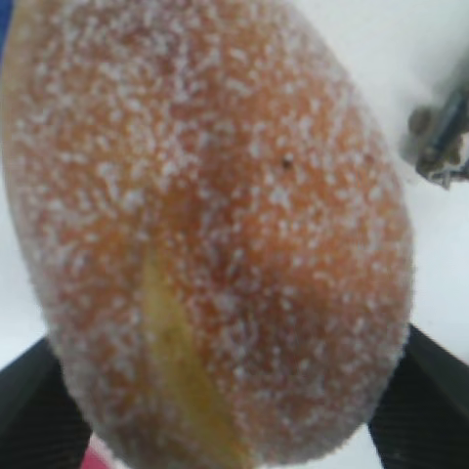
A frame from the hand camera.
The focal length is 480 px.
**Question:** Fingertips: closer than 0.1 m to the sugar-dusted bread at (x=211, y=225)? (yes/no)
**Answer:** Yes

